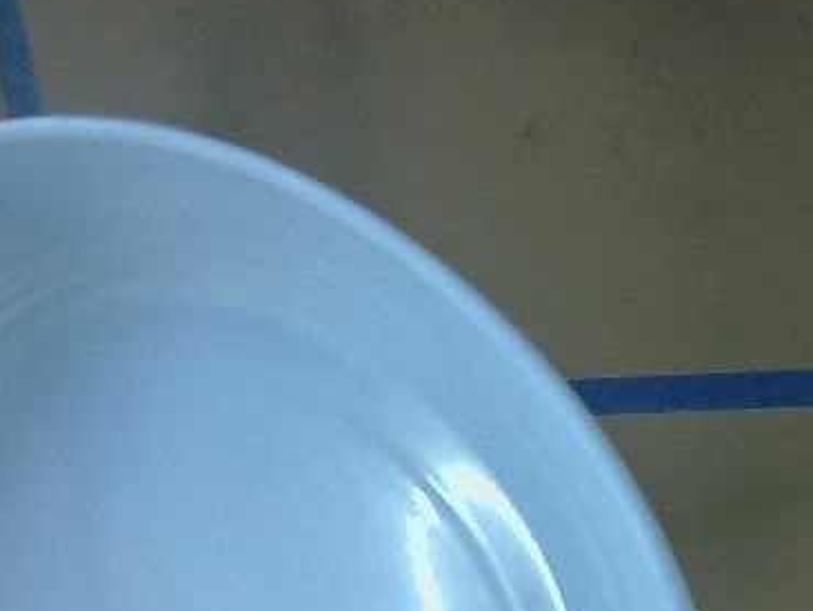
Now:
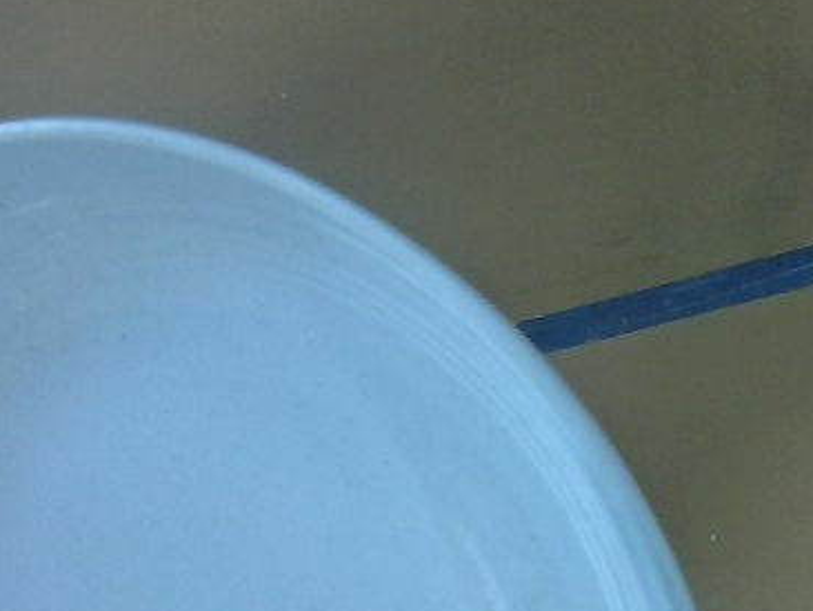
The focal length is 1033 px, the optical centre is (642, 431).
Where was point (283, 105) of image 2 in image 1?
out of view
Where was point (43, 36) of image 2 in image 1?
out of view
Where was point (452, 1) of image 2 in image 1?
out of view
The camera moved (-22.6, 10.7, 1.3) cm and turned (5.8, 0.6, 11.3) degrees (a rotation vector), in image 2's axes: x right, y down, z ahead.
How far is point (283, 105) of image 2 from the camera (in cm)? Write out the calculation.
Match in image 1: out of view, so can't triangulate
Depth by eye ~ 25.7 cm
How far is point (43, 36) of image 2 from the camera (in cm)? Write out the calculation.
Match in image 1: out of view, so can't triangulate
Depth by eye ~ 25.4 cm
